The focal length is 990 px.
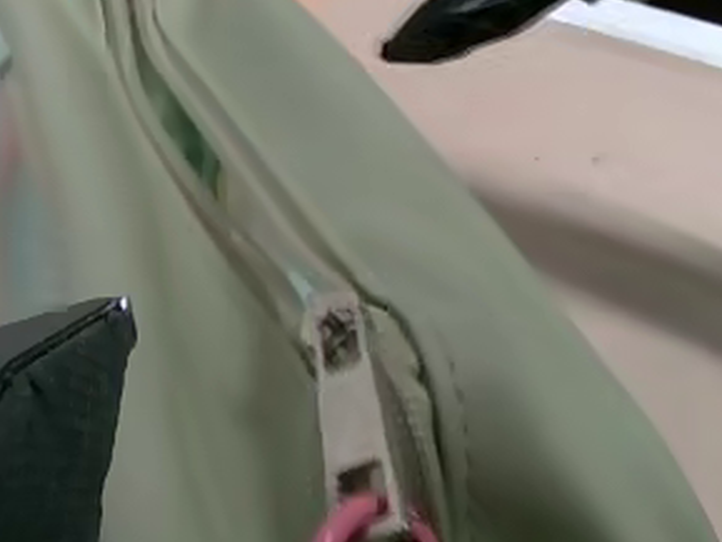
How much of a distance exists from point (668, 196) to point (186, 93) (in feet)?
1.132

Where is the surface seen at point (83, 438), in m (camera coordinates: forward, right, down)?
(0.090, -0.025, 0.015)

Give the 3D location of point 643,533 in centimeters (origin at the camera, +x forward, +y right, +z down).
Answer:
(15.0, 4.4, 4.1)

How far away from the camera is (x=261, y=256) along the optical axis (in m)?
0.177

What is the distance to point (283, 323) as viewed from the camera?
0.557ft

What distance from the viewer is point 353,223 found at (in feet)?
0.592

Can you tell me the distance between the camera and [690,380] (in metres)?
0.366

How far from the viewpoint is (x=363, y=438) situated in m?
0.147

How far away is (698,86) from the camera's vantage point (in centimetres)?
61.6

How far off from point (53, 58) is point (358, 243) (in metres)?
0.065

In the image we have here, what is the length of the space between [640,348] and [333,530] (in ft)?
0.871

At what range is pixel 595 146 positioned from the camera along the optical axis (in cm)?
51.8

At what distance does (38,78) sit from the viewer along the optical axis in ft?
0.574

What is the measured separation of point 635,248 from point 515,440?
0.301m

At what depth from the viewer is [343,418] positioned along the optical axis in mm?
150

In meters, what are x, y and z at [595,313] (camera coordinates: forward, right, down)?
(0.393, 0.094, 0.017)
